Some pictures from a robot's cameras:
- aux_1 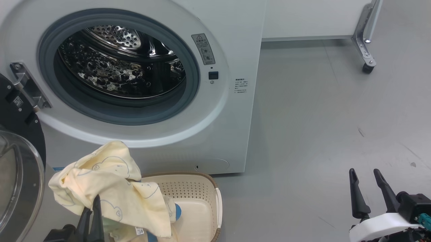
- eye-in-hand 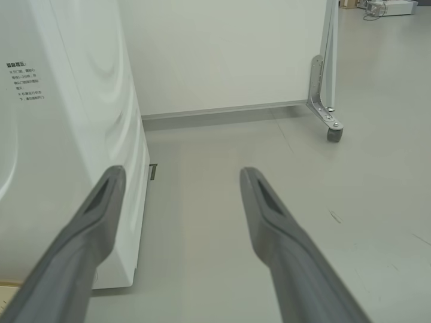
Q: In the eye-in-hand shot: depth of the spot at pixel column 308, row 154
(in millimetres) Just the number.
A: 972
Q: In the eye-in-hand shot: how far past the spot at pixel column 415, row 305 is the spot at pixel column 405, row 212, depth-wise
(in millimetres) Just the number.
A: 191
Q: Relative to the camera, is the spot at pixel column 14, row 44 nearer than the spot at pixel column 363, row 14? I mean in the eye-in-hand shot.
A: Yes
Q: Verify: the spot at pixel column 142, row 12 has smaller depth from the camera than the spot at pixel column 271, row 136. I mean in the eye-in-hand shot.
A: Yes
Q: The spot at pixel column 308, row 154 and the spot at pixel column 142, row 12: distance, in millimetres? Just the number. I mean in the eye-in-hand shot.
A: 663
